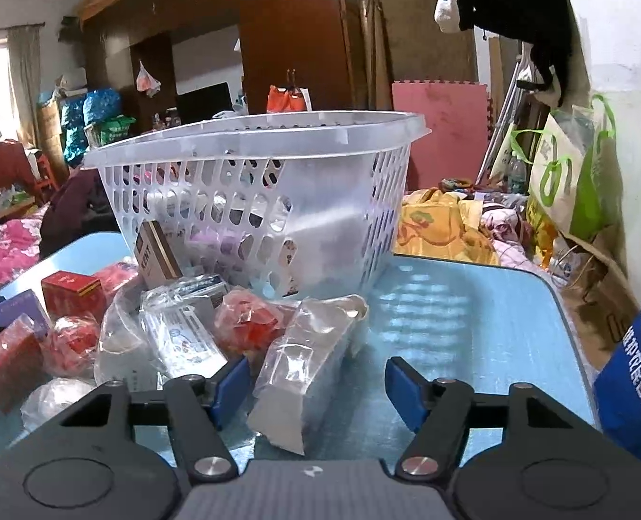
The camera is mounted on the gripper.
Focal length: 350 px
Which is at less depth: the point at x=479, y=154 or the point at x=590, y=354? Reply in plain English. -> Measured from the camera, the closer of the point at x=479, y=154 and the point at x=590, y=354 is the point at x=590, y=354.
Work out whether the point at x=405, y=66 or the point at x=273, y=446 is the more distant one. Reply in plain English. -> Of the two, the point at x=405, y=66 and the point at x=273, y=446, the farther is the point at x=405, y=66.
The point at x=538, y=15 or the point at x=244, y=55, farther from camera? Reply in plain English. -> In this photo, of the point at x=538, y=15 and the point at x=244, y=55, the more distant one is the point at x=244, y=55.
